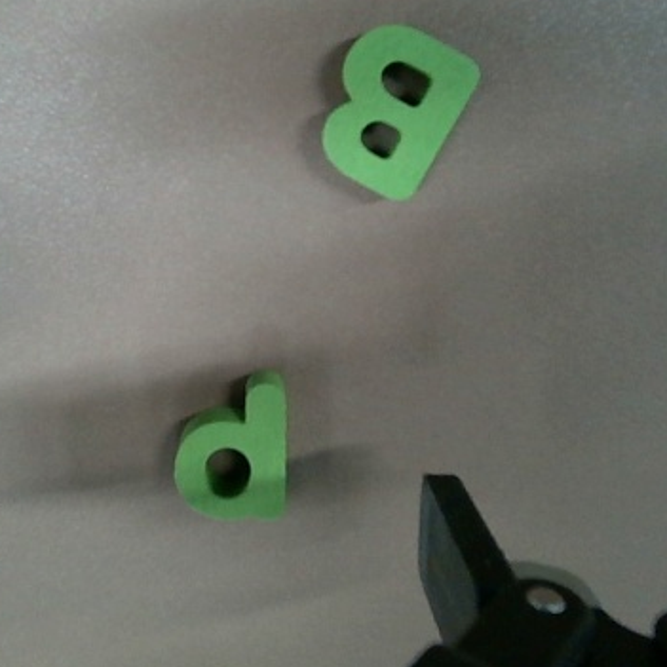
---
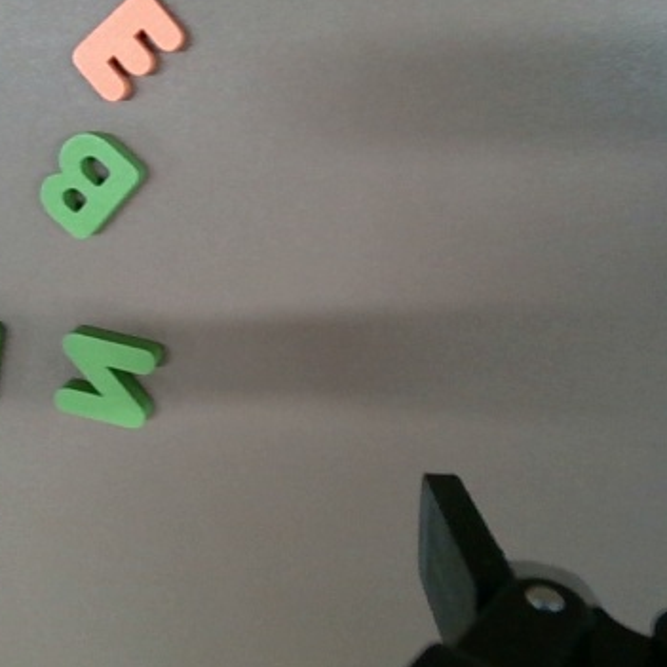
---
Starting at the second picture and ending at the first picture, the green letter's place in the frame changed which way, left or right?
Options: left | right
right
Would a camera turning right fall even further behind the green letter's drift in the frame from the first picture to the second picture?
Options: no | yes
yes
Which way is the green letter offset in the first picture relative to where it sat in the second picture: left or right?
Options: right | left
right
